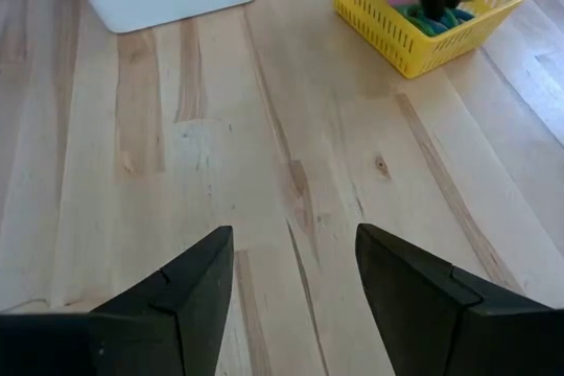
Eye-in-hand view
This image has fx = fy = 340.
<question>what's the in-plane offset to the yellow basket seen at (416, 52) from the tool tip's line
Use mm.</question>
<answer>right: 115 millimetres, then up: 60 millimetres</answer>
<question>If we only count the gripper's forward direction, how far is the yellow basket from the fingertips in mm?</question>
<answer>217 millimetres</answer>
